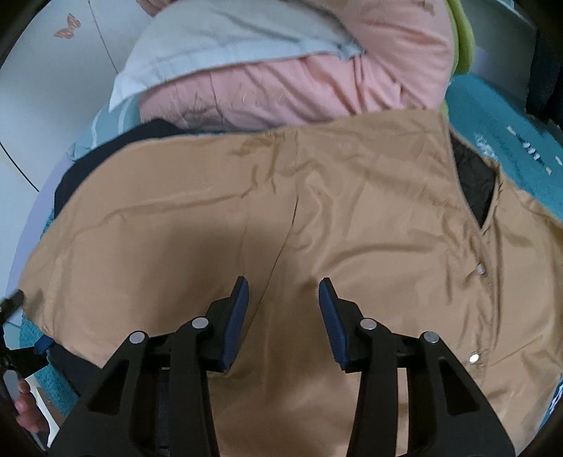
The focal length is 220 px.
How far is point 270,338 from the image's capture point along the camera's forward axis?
0.125 metres

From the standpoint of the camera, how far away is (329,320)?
0.304 feet

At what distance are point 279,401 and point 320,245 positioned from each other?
4.44 inches

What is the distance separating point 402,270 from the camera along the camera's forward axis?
0.467 feet

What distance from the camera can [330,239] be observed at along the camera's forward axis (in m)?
0.159

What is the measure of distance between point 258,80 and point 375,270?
23.1 centimetres

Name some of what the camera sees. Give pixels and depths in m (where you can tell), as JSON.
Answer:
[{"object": "white pillow", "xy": [218, 42]}, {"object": "snap placket", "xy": [479, 271]}, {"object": "tan jacket", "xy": [282, 197], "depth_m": 0.174}, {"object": "teal bedspread", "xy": [493, 116]}, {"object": "pink quilt", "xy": [317, 81], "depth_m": 0.194}]

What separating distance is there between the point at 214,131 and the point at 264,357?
0.949 feet

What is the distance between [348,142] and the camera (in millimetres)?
191

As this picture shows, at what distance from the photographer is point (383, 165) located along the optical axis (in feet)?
0.588

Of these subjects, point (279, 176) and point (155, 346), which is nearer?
point (155, 346)

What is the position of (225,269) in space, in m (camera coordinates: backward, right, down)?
(-0.137, -0.037, 0.026)

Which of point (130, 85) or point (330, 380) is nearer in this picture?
point (330, 380)

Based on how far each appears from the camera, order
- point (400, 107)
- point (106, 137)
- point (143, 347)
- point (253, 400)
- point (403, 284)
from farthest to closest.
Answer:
point (106, 137) > point (400, 107) > point (403, 284) > point (253, 400) > point (143, 347)

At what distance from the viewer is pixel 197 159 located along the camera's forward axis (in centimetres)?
16.1

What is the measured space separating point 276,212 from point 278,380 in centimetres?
12.1

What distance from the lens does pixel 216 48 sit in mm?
188

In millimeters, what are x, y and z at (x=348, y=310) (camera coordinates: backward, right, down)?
(-89, 30, 36)
